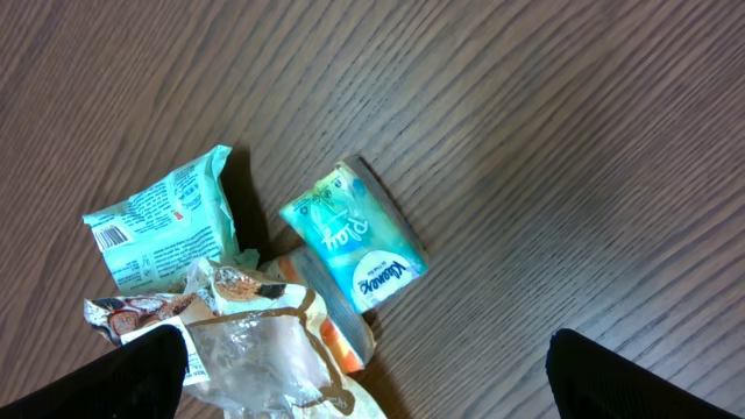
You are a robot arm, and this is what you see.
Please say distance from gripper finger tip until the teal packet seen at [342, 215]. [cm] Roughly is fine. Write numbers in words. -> eleven centimetres
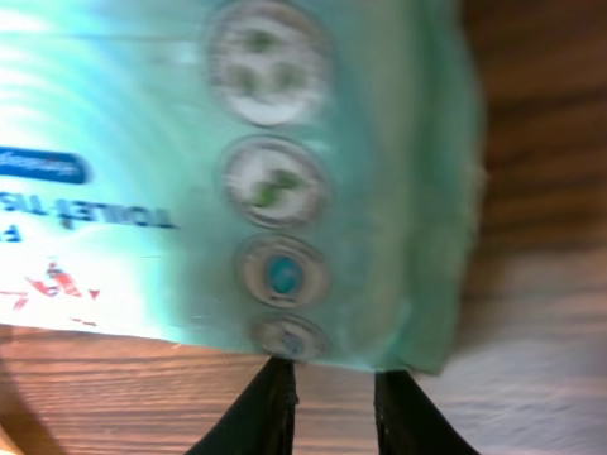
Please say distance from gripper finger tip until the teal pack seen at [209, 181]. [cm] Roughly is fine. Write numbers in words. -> five centimetres
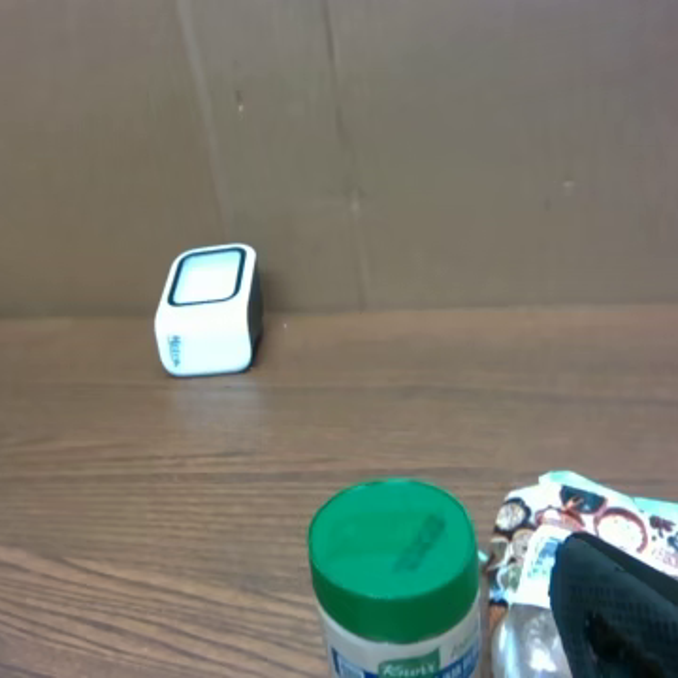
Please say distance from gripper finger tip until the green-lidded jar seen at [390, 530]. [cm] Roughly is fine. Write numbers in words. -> sixteen centimetres
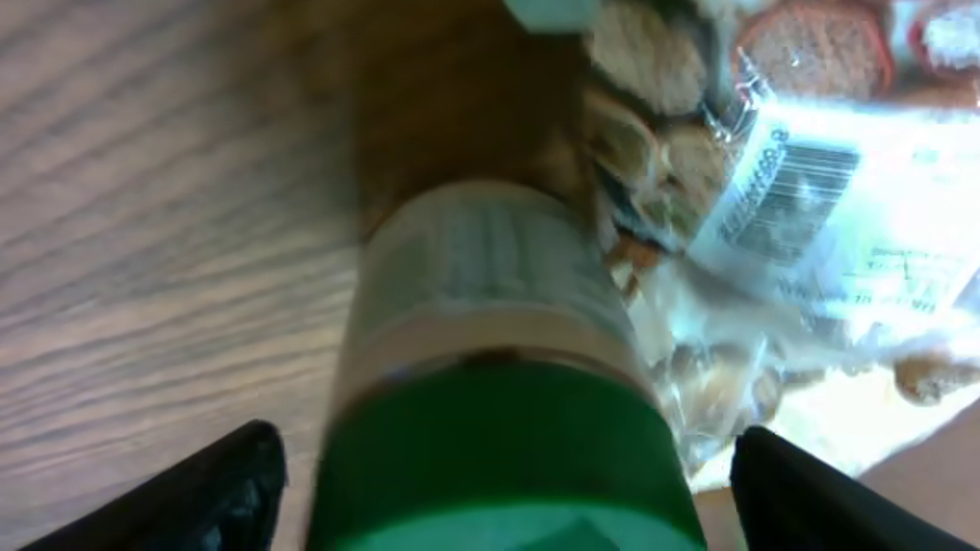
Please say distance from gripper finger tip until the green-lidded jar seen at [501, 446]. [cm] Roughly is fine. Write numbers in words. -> three centimetres
